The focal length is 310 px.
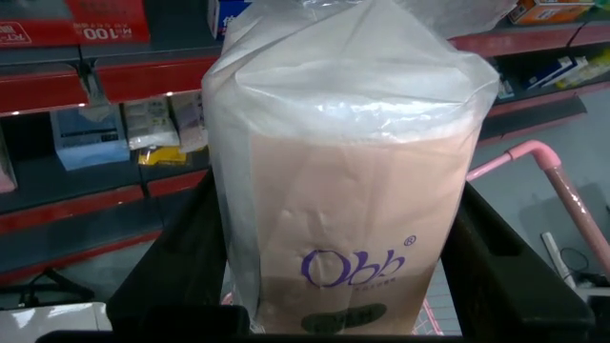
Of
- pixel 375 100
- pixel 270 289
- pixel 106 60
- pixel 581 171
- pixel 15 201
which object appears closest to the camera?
pixel 375 100

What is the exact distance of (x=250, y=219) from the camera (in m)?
0.079

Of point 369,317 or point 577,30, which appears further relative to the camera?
point 577,30

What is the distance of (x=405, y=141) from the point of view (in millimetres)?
68

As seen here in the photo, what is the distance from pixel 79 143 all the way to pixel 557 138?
229.3 cm

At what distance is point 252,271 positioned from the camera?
0.293ft

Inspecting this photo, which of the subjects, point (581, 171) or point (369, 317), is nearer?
point (369, 317)

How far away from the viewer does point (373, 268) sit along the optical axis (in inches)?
3.36

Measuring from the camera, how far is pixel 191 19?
0.333 meters

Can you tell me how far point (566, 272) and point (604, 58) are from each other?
104.8 cm

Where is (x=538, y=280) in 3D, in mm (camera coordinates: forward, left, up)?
(71, -55, -25)

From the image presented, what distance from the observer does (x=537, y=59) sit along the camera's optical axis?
1081 millimetres

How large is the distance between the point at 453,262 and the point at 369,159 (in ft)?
0.159

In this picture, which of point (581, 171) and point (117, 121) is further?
point (581, 171)

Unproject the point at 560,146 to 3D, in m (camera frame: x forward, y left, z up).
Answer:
(1.815, -1.523, 0.150)

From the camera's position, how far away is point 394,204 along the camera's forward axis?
0.249 ft

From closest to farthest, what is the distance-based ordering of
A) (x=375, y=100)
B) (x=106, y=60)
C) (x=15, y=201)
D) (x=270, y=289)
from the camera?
1. (x=375, y=100)
2. (x=270, y=289)
3. (x=106, y=60)
4. (x=15, y=201)

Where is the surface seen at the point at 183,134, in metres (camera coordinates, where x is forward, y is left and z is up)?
(0.681, 0.259, 0.081)

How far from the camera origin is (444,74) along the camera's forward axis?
0.073 m

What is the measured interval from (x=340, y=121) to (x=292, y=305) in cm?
5.8

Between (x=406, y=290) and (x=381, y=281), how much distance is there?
0.011m

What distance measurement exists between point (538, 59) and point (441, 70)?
4.357 feet

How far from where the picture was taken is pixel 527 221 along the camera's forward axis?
160.4 centimetres
